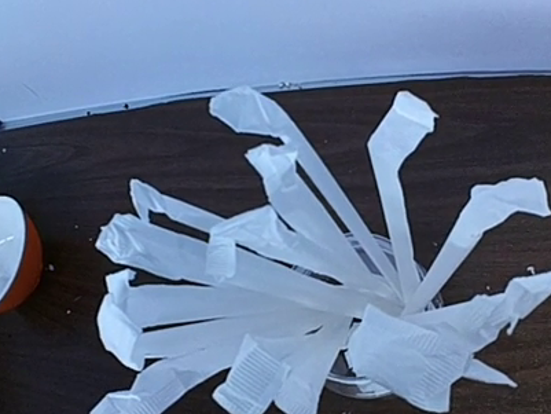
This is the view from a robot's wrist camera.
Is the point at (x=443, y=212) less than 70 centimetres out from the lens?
yes
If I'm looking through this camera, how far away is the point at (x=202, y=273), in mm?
About 125 millimetres from the camera.
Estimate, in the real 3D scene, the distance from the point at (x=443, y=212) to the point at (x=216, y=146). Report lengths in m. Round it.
Looks like 0.20 metres.
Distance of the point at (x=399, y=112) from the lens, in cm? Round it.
12 centimetres.
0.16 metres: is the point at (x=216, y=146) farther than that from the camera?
yes
